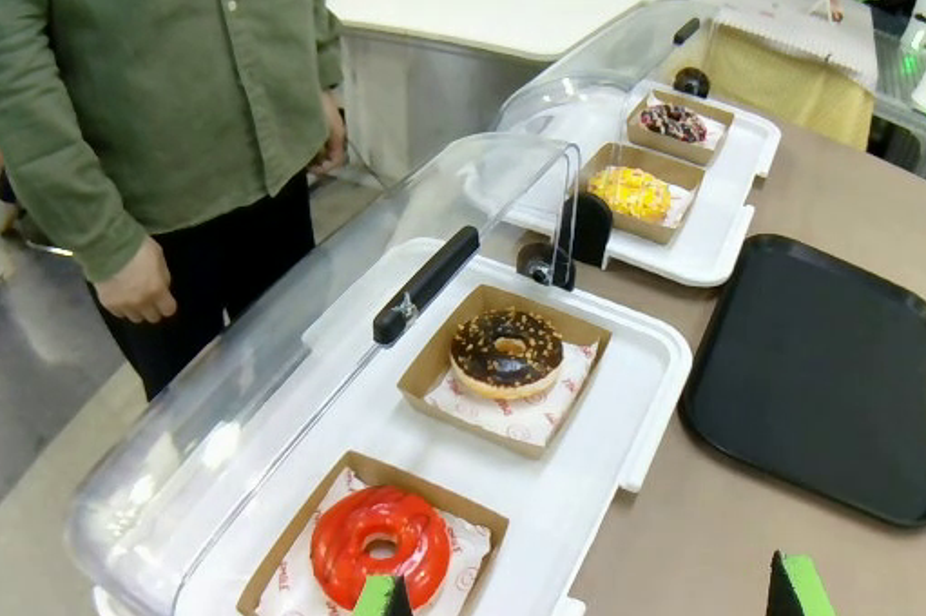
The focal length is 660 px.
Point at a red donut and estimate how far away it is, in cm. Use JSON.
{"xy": [385, 513], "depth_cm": 41.5}
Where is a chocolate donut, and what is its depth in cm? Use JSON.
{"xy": [506, 350], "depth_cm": 54.1}
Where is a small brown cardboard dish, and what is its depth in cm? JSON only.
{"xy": [434, 363], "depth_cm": 52.8}
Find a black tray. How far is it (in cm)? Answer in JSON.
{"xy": [816, 386], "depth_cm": 58.9}
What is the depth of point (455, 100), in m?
1.716
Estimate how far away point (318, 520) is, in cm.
41.3
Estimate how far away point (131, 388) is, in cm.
150.9
